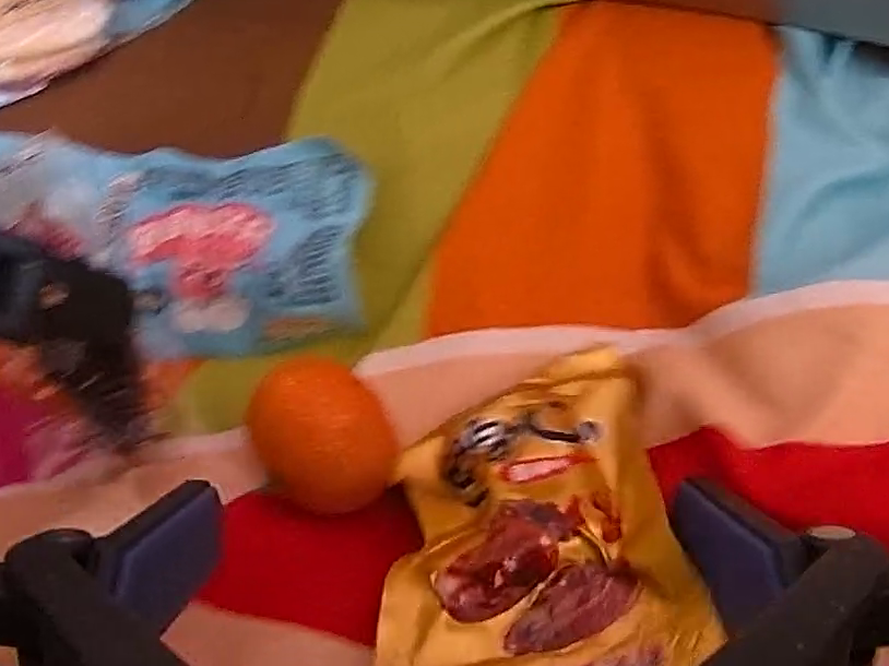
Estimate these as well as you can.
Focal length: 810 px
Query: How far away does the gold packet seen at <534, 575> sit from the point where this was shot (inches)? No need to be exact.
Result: 6
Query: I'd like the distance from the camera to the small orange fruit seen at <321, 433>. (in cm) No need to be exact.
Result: 17
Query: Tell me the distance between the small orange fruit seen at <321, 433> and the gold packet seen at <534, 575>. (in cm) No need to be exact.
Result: 5
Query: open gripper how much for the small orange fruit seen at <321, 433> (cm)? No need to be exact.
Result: 3
